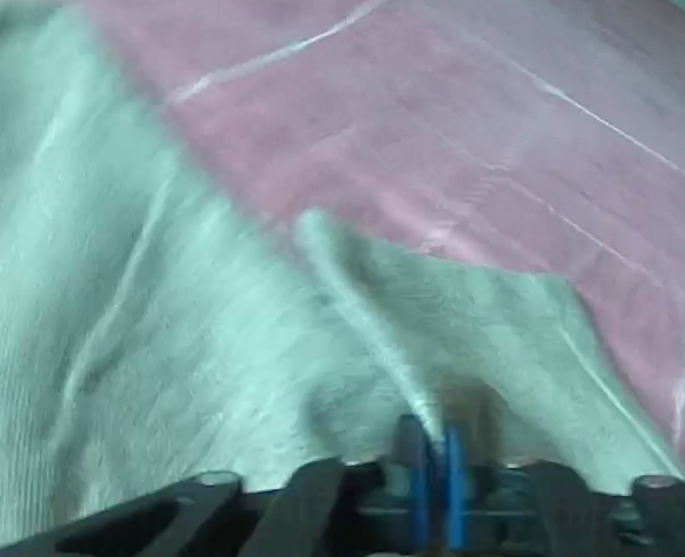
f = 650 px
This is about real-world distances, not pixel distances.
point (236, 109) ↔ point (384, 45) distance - 6.4 inches
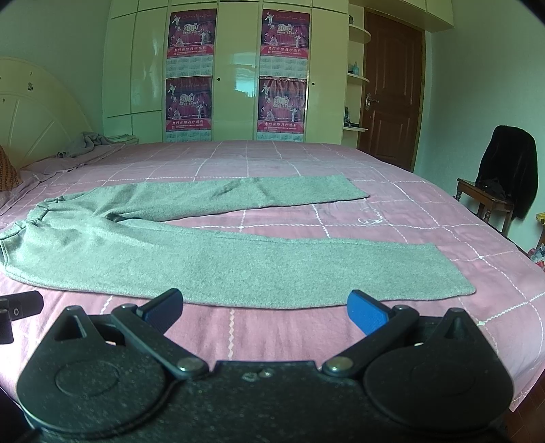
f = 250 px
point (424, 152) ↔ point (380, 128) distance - 30.4 inches
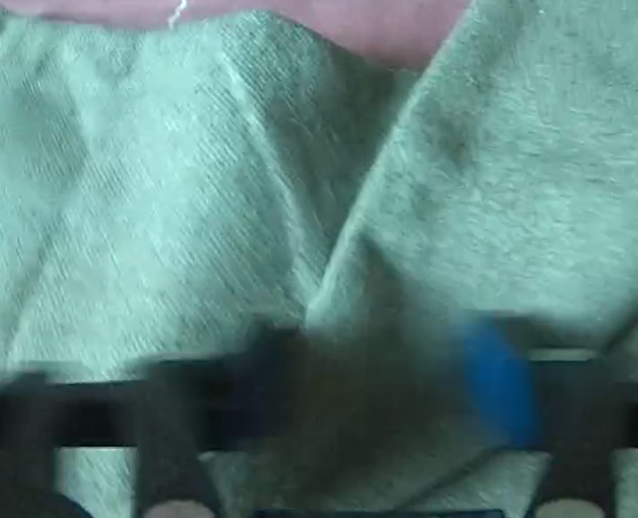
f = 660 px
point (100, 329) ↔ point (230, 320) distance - 1.5 inches
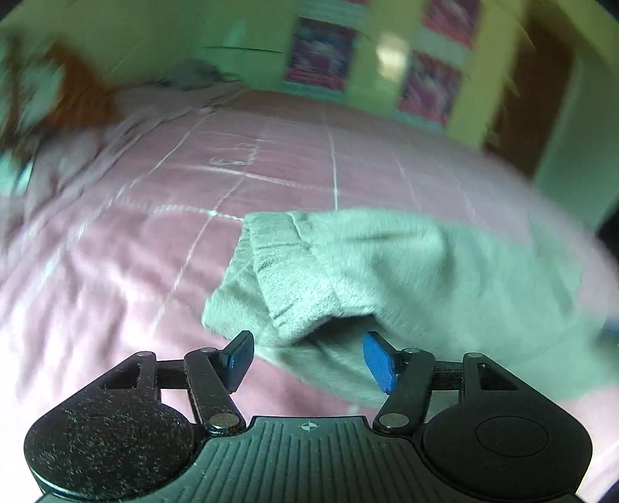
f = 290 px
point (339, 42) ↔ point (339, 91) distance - 14.7 inches
